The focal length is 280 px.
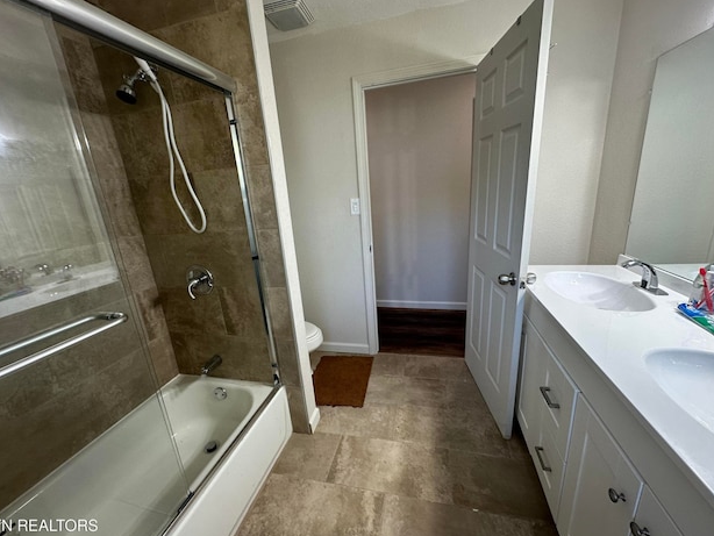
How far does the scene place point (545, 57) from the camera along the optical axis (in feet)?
3.54

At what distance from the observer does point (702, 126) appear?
112 centimetres

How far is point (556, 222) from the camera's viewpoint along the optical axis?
73.3 inches

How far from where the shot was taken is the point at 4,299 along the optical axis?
1.05m

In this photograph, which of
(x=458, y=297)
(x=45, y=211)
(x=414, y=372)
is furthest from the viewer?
(x=458, y=297)

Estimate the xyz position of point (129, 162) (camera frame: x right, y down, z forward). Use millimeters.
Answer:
(-1207, -559, 1493)

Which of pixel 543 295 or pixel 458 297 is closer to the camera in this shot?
pixel 543 295

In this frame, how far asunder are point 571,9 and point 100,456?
328 cm

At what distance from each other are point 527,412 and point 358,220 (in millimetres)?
1533

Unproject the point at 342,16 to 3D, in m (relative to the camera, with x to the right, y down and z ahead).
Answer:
(-0.09, -1.53, 1.76)

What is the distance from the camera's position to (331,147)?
204 cm

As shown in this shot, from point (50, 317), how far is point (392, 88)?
2.95 m

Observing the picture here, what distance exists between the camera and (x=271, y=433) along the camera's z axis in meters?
1.46

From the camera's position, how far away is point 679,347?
843mm

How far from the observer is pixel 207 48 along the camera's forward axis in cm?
122

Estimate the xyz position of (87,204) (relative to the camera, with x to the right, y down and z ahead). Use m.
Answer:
(-1.23, -0.29, 1.28)

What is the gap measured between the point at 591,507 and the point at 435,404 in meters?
1.01

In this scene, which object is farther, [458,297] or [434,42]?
[458,297]

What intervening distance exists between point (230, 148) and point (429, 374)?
6.33 feet

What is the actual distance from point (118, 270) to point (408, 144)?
8.34 ft

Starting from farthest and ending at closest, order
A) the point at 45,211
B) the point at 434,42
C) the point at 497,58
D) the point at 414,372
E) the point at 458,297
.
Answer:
the point at 458,297, the point at 414,372, the point at 434,42, the point at 497,58, the point at 45,211

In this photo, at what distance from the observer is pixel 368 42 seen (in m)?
1.85
